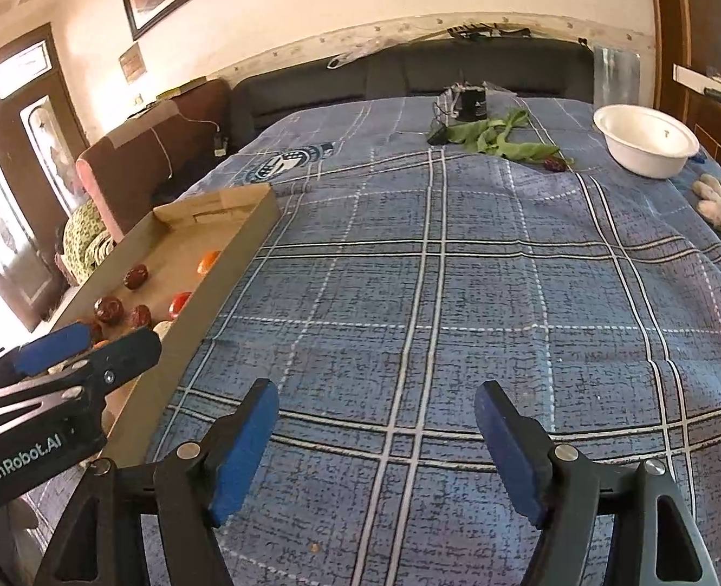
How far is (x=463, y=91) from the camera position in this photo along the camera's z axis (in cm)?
43.2

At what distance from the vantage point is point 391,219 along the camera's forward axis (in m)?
0.29

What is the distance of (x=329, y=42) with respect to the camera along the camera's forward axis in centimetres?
130.2

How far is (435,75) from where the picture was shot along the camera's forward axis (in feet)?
3.54

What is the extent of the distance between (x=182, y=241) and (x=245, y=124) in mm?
1426

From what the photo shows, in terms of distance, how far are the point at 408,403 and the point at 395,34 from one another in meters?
1.61

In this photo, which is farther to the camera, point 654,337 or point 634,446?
point 654,337

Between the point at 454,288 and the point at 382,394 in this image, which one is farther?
the point at 454,288

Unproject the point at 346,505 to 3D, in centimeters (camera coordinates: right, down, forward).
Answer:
(-0.7, 9.8, 13.2)

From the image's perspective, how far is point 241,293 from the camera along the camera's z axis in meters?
0.26

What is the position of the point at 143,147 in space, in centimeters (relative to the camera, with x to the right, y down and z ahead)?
(-102.9, -68.1, 121.3)

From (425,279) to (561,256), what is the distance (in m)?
0.11

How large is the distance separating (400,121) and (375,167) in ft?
0.68

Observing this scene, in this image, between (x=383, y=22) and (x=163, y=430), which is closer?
(x=163, y=430)

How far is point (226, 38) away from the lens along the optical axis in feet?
4.55

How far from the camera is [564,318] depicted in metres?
0.18

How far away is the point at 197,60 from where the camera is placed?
1.52m

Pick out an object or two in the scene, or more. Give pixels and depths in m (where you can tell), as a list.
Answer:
- green cloth (499,141)
- white bowl (646,139)
- tray (251,225): 0.286 m
- lone date (556,163): 0.297 m
